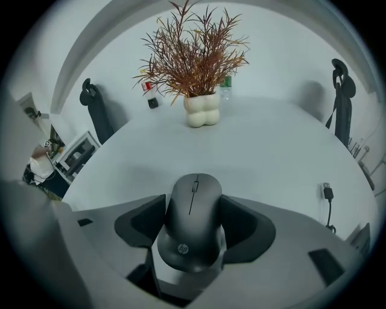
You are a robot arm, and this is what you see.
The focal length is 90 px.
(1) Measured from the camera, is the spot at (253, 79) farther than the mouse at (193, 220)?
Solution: yes
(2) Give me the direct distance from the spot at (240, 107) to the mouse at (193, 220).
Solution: about 39.1cm
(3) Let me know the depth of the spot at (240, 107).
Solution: about 31.8cm
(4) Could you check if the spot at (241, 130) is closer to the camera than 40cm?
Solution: yes
